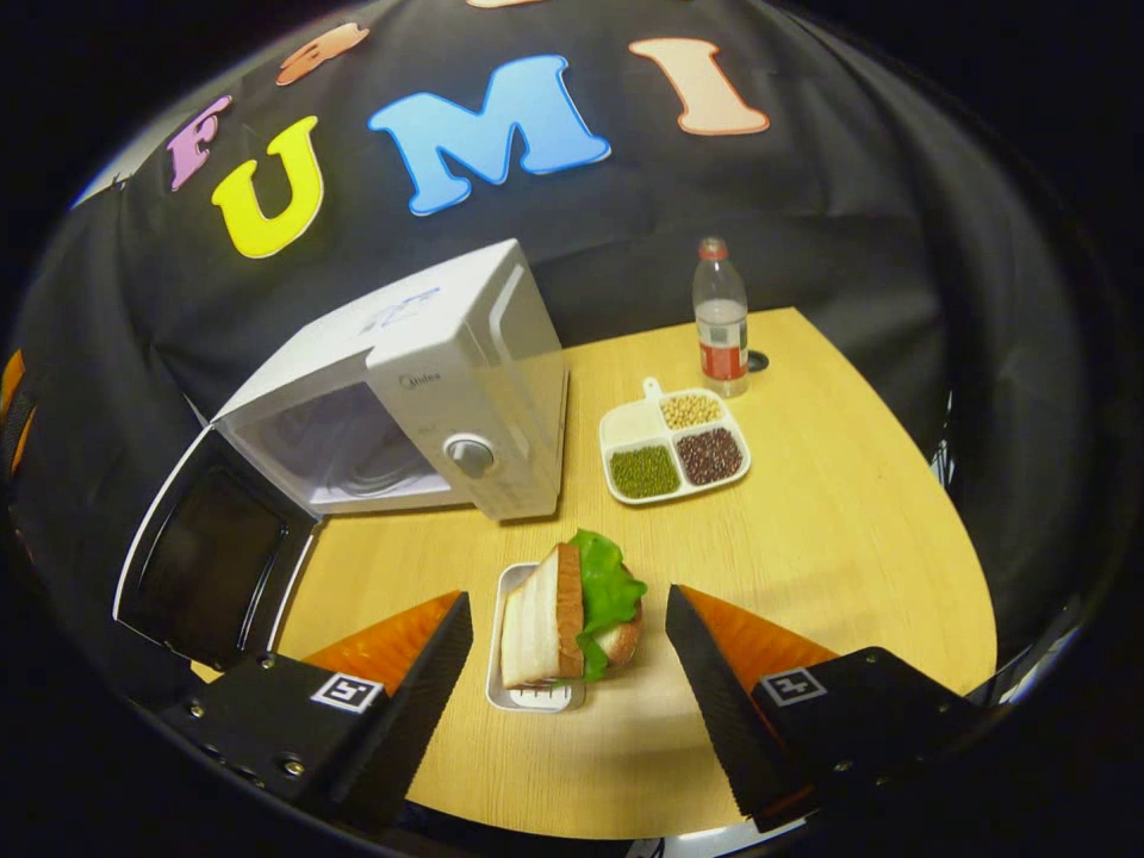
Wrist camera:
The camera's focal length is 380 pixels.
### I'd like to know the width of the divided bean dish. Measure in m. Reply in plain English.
I'd estimate 0.16 m.

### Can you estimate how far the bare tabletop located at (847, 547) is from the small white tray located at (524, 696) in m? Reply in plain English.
~0.31 m

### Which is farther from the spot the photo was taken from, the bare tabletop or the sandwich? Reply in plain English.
The bare tabletop is farther.

